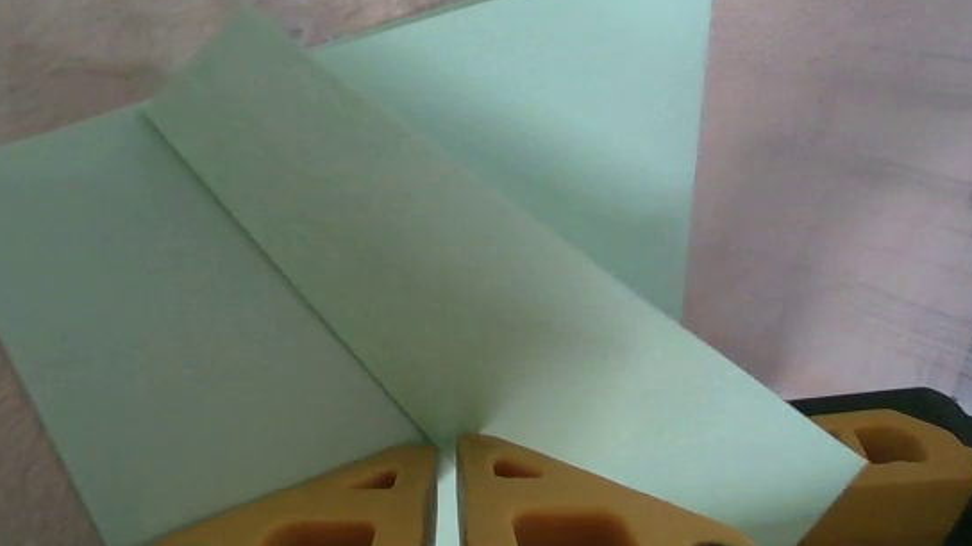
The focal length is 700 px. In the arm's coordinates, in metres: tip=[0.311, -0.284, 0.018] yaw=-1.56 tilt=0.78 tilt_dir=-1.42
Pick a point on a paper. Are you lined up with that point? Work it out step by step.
Paper: at (481, 320)
Going straight down, the gripper lands at: (434, 464)
Error right in the picture ≈ -0.002 m
Error up in the picture ≈ 0.026 m
Picture right, in the arm's axes = (cos(yaw), sin(yaw)) = (cos(-1.56), sin(-1.56)) = (0.011, -1.000)
Picture up, in the arm's axes = (-sin(yaw), cos(yaw)) = (1.000, 0.011)
Move = error right * picture right + error up * picture up = -0.002 * (0.011, -1.000) + 0.026 * (1.000, 0.011) = (0.026, 0.002) m
Target = tip + move = (0.311, -0.284) + (0.026, 0.002) = (0.337, -0.282) m
Length of the move = sqrt(0.026^2 + 0.002^2) = 0.026 m
Lined up (within 0.02 m)? 0.026 >= 0.02, so no
